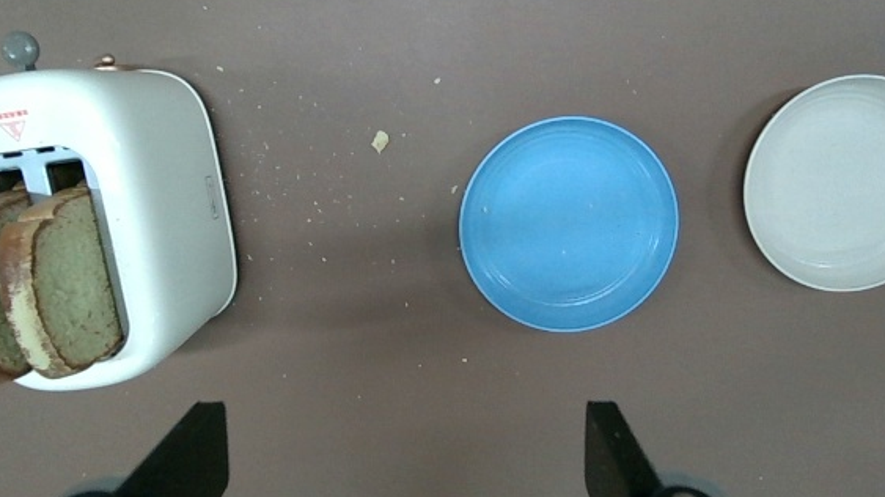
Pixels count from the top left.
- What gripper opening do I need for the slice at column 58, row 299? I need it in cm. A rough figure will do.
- 7 cm, roughly.
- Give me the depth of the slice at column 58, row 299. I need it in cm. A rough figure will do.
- The slice at column 58, row 299 sits about 36 cm away.
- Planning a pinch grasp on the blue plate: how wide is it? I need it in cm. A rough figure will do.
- Best guess: 20 cm.
